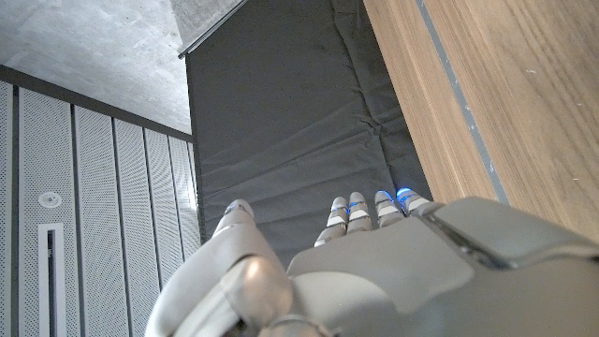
Need depth of the point at <190, 248> from the camera.
A. 101.7cm
B. 159.8cm
C. 41.2cm
D. 64.8cm
B
What's the camera depth reading for the point at <293, 211>?
A. 73.8cm
B. 37.5cm
C. 19.1cm
D. 145.3cm
A
Would you say the point at <135, 180> sits under 200cm away from the camera?
A. No
B. Yes
B
